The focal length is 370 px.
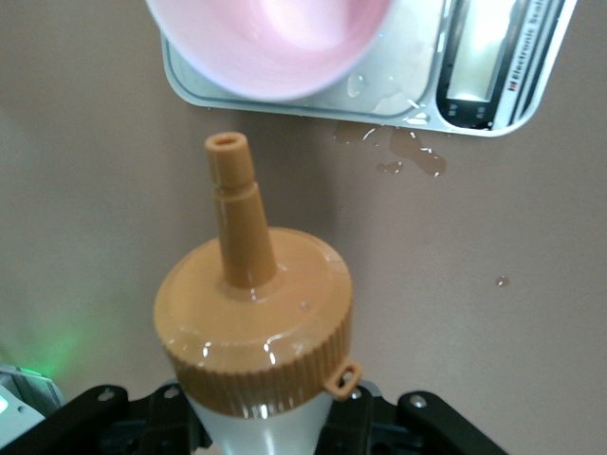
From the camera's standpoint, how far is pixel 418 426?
0.100 m

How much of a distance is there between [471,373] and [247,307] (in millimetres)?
281

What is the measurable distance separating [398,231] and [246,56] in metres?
0.162

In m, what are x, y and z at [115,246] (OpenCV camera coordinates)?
(-0.169, 0.016, 0.323)

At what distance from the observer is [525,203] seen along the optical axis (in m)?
0.231

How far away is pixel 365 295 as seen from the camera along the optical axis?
28.9 centimetres

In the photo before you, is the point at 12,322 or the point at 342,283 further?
the point at 12,322

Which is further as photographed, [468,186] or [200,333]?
[468,186]

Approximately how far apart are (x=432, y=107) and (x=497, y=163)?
61mm

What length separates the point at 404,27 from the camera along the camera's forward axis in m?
0.171

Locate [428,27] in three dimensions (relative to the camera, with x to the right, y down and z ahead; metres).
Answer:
(0.057, -0.094, 0.169)

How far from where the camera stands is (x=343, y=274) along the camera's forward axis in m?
0.098

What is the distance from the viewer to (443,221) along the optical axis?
0.812ft

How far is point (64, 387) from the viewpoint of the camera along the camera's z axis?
17.74 inches

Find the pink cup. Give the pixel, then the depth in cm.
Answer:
[275,43], 17.3 cm

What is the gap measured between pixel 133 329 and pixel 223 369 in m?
0.335

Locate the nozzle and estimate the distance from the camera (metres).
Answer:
(232, 185), 0.078 metres

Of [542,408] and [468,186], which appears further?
[542,408]

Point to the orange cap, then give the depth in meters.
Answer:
[254,322], 0.086 meters

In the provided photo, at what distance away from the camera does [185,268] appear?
100 millimetres
